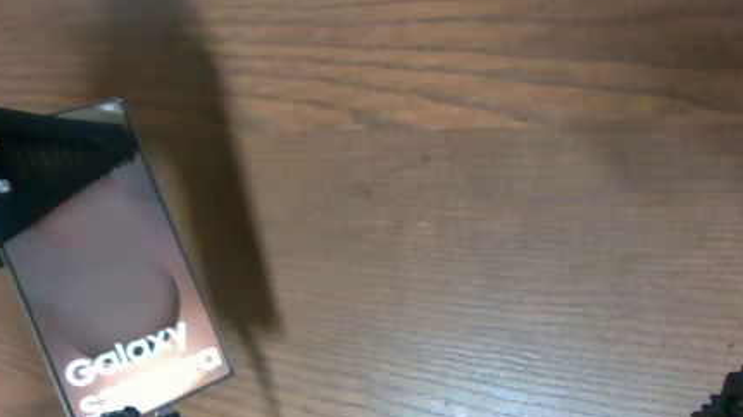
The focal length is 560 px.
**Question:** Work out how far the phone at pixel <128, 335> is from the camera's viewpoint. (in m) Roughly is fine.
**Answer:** 0.28 m

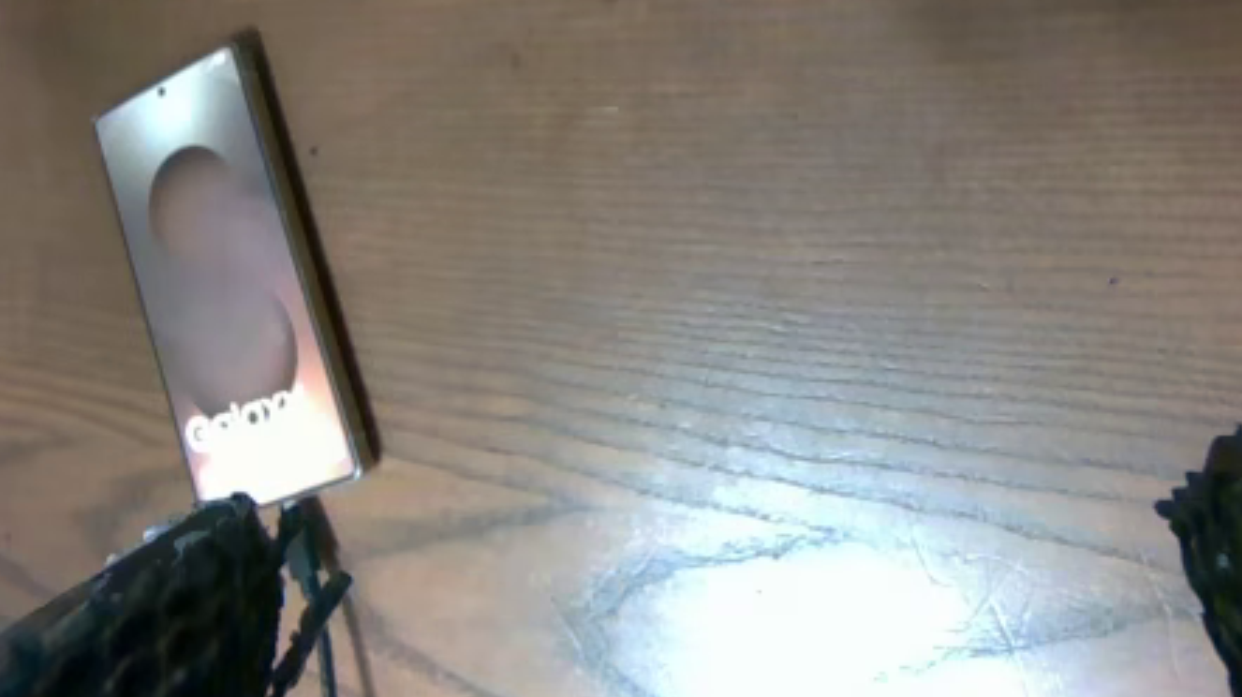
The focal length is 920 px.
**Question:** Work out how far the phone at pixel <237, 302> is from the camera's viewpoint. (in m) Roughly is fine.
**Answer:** 0.32 m

